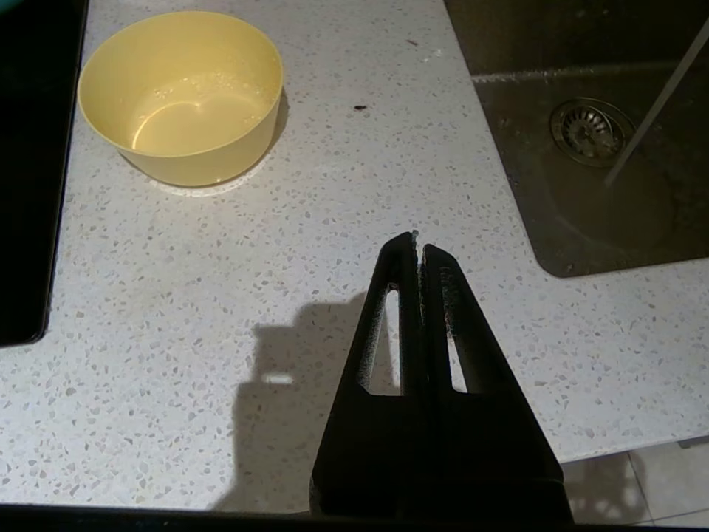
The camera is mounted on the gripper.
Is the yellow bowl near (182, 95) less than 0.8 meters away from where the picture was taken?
yes
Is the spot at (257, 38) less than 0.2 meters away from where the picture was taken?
no
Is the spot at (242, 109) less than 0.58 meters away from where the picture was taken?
yes
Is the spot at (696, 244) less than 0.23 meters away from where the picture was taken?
no
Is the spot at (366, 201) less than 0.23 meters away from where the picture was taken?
no
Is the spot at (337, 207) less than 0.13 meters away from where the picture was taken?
no
